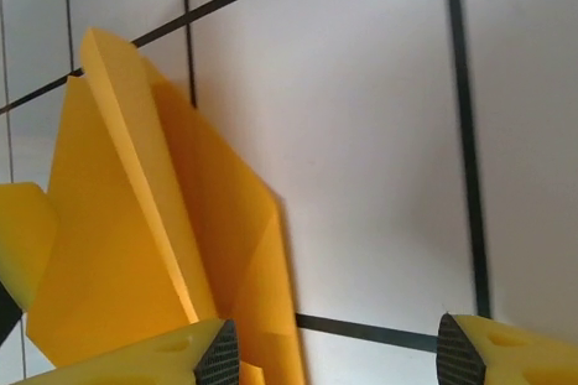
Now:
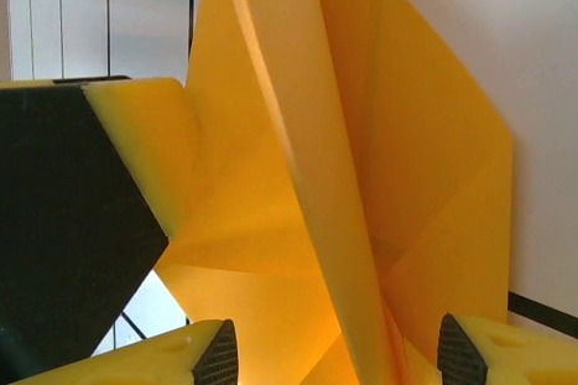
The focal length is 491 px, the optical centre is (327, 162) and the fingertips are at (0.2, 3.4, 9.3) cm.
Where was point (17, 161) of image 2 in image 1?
out of view
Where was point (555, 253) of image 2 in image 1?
[314, 279]
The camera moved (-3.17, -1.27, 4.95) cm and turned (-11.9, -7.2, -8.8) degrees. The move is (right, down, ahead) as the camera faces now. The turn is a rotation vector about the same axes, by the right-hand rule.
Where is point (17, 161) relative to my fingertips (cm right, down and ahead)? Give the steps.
In image 1: out of view, so can't triangulate
Estimated depth ≈ 7.8 cm
Right of the camera = (x - centre x) × depth / focal length = (17 - 327) × 7.8 / 491 = -4.9 cm
Down from the camera = (y - centre y) × depth / focal length = (161 - 162) × 7.8 / 491 = 0.0 cm
From the fingertips = (right, down, depth) - fingertips = (-4.9, 0.0, 7.8) - (0.2, 3.4, 9.3) = (-5.1, -3.4, -1.5) cm
Would closing now pinch that exact spot? no
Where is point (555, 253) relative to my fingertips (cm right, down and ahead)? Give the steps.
In image 1: (314, 279)
Lens distortion: small
With the camera's turn undone = (314, 279) rotated by (11.9, 7.2, 8.8) degrees = (366, 177)
Shift in x = 366 - 555 = -189 px
Pixels from centre = 366 - 327 = 39 px
Depth = (focal length × move right - pixels from centre × move ahead) / shift = (491 × (-3.17) - 39 × 4.95) / (-189) = (-1556.47 - 193.05) / (-189) = -1749.52 / (-189) = 9.3 cm
Right of the camera = (x - centre x) × depth / focal length = (555 - 327) × 9.3 / 491 = 4.3 cm
Down from the camera = (y - centre y) × depth / focal length = (253 - 162) × 9.3 / 491 = 1.7 cm
From the fingertips = (right, down, depth) - fingertips = (4.3, 1.7, 9.3) - (0.2, 3.4, 9.3) = (4.1, -1.7, 0.0) cm
Would closing now pinch that exact spot? maybe
